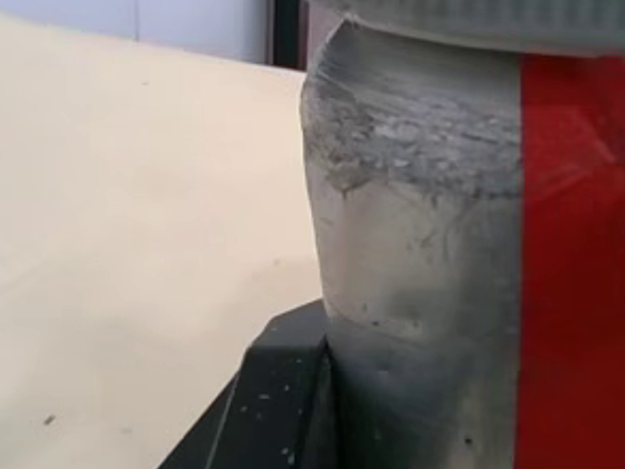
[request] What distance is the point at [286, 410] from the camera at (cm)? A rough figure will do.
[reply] about 7 cm
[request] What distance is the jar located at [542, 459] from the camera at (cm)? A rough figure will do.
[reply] about 6 cm
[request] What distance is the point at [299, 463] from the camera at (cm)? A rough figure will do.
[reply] about 7 cm
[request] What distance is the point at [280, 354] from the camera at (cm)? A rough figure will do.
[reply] about 8 cm
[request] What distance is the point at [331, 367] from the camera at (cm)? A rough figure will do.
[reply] about 8 cm
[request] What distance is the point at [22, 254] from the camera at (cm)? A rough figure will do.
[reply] about 43 cm
